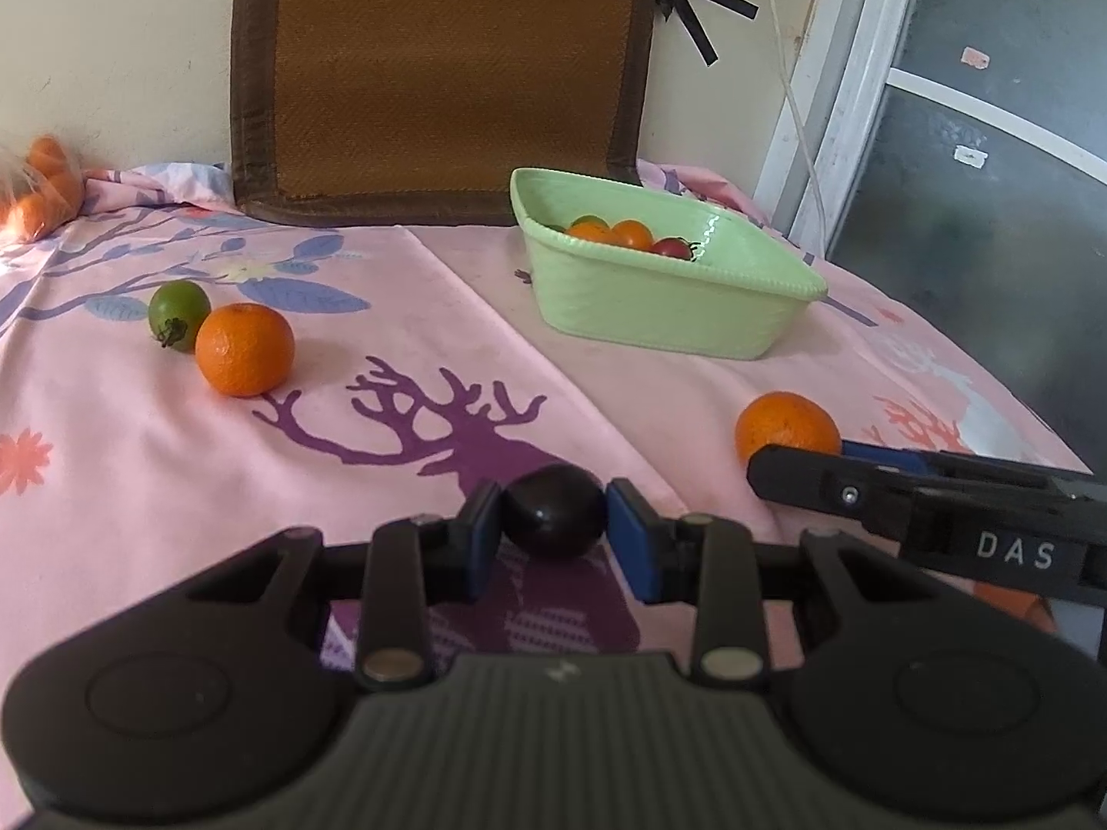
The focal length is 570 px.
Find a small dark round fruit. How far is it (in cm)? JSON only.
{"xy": [552, 528], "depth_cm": 14.0}
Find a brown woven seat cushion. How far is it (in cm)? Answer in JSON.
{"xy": [440, 31], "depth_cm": 40.4}
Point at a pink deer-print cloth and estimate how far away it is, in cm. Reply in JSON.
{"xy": [409, 445], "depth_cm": 18.8}
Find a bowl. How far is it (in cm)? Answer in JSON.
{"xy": [662, 308], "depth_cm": 27.3}
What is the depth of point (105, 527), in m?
0.12
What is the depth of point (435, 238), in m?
0.37
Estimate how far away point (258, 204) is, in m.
0.36
